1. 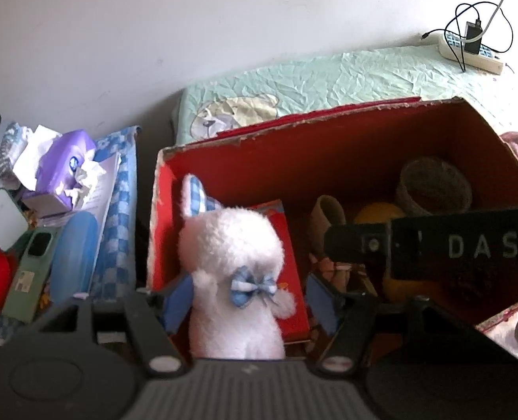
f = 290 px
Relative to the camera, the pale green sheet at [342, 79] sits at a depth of 49.2 cm.
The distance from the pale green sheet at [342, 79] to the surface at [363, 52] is 14.2 cm.
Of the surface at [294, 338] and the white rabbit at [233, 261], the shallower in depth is the white rabbit at [233, 261].
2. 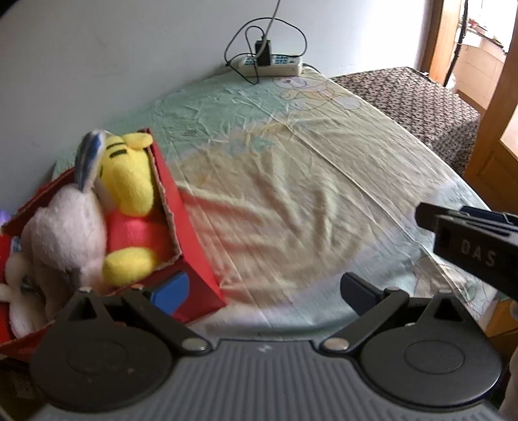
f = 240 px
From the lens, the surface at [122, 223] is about 17.6 cm away.
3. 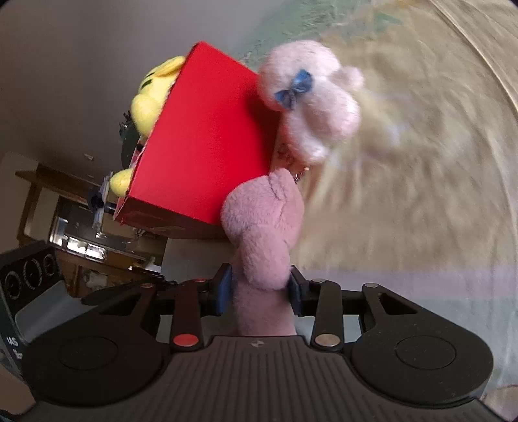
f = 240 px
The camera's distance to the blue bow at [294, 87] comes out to 17.9 cm.
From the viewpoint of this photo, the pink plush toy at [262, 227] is 13.4 cm away.
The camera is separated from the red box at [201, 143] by 21.6 cm.
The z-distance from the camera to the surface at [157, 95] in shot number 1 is 57.6 cm.
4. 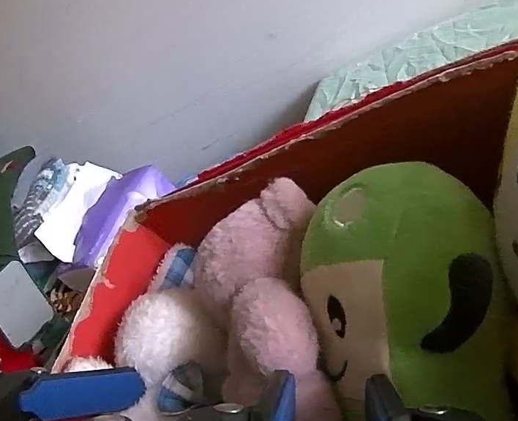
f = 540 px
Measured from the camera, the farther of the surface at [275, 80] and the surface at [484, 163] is the surface at [275, 80].
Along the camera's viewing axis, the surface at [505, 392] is 15.3 cm out.
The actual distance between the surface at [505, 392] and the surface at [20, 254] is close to 59.1 cm.
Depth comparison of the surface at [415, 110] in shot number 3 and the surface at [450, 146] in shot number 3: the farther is the surface at [415, 110] in shot number 3.
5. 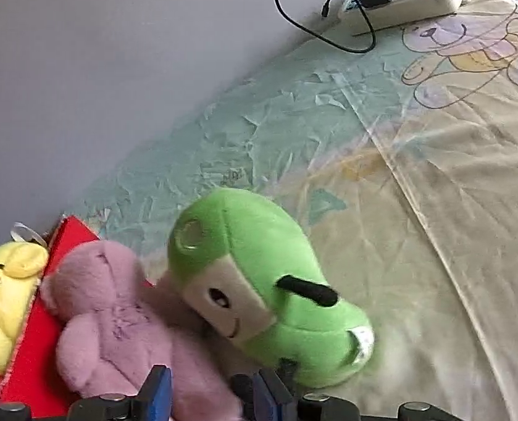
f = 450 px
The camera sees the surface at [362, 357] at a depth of 24.0 cm.
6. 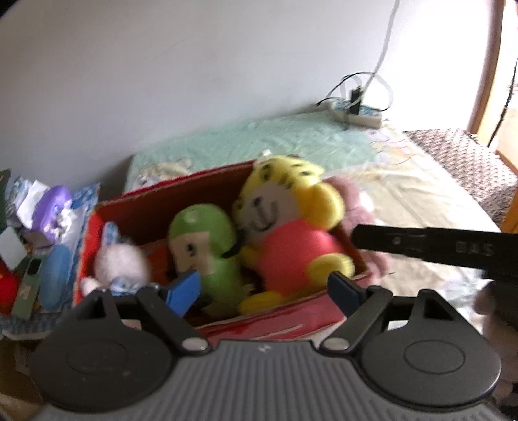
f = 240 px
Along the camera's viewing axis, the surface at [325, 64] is 60.5 cm out.
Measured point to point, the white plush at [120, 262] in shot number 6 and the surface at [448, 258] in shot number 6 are 29.3 cm apart.
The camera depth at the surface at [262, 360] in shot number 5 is 24.7 cm.
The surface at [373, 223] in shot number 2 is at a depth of 30.4 cm.
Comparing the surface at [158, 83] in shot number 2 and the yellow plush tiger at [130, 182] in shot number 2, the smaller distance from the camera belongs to the yellow plush tiger at [130, 182] in shot number 2.
